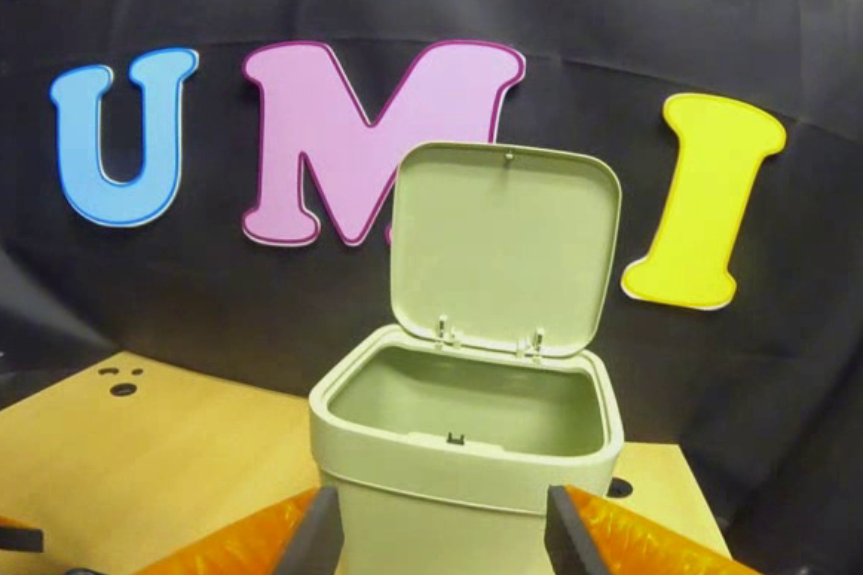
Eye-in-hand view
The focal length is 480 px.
Report the vector from the camera to the lid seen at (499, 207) as three numbers in inches, with axes x right, y down, z forward. (1.8, -3.2, 15.0)
